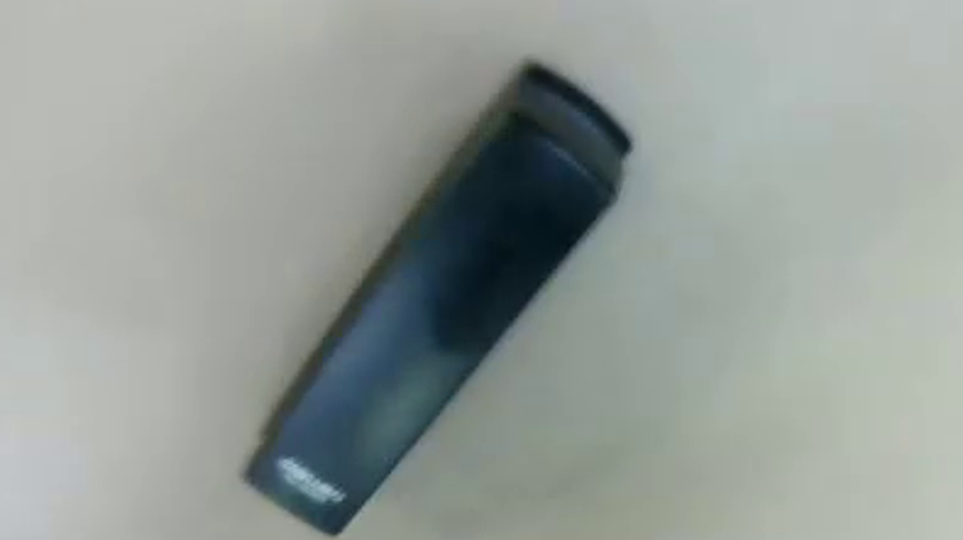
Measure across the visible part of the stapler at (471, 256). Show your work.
True size ≈ 12.3 cm
Edge pixels: (279, 503), (593, 100)
Size in pixels = √((593 - 279)² + (503 - 100)²) = 511 px
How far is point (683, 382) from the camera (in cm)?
23.5
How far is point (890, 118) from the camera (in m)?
0.214
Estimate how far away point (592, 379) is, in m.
0.234
